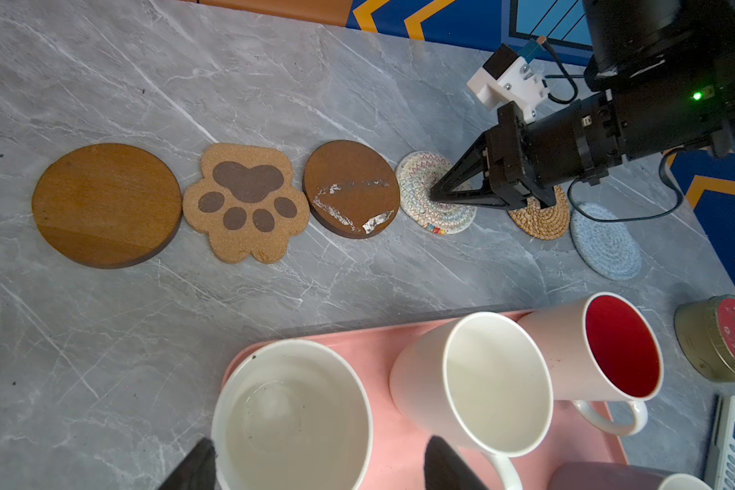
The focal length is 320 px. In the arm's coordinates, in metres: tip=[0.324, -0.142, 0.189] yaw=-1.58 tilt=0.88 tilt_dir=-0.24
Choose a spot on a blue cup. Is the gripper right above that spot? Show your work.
Blue cup: at (292, 435)
Going straight down, the gripper lands at: (261, 432)
Gap right in the picture ≈ 0.024 m
Gap up in the picture ≈ -0.003 m
Picture right, in the arm's axes = (cos(yaw), sin(yaw)) = (cos(-1.58), sin(-1.58)) = (-0.009, -1.000)
Picture up, in the arm's axes = (-sin(yaw), cos(yaw)) = (1.000, -0.009)
Move = gap right × picture right + gap up × picture up = 0.024 × (-0.009, -1.000) + (-0.003) × (1.000, -0.009) = (-0.003, -0.024) m
New position = tip + move = (0.324, -0.142) + (-0.003, -0.024) = (0.321, -0.166) m
Distance to move = √((-0.003)² + (-0.024)²) = 0.024 m
Lined up (within 0.02 m)? 0.024 ≥ 0.02, so no
